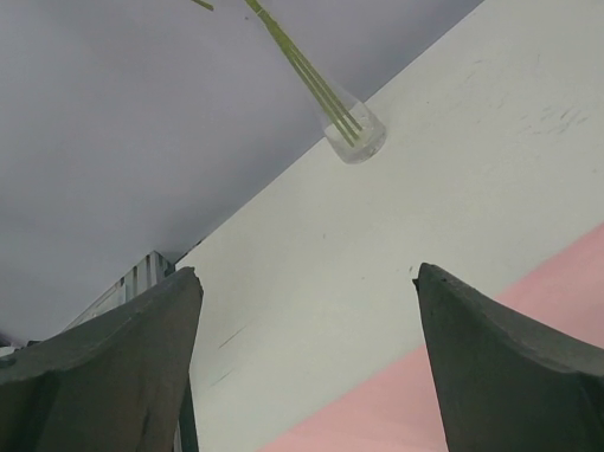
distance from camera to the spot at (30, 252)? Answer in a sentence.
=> Relative to the camera, the spot at (30, 252) sits at a depth of 28.0 inches.
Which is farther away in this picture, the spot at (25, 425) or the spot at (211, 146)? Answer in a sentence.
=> Of the pair the spot at (25, 425) and the spot at (211, 146), the one farther out is the spot at (211, 146).
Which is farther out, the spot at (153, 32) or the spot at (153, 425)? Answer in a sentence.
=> Of the pair the spot at (153, 32) and the spot at (153, 425), the one farther out is the spot at (153, 32).
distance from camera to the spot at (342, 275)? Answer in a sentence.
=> The picture puts the spot at (342, 275) at a depth of 18.7 inches.
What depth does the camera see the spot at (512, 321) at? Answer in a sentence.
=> From the viewpoint of this photo, the spot at (512, 321) is 3.7 inches away.
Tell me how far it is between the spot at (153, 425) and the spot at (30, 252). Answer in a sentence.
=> A straight line from the spot at (153, 425) to the spot at (30, 252) would be 28.2 inches long.
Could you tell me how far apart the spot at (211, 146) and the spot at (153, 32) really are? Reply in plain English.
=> Straight-line distance, the spot at (211, 146) to the spot at (153, 32): 6.8 inches.
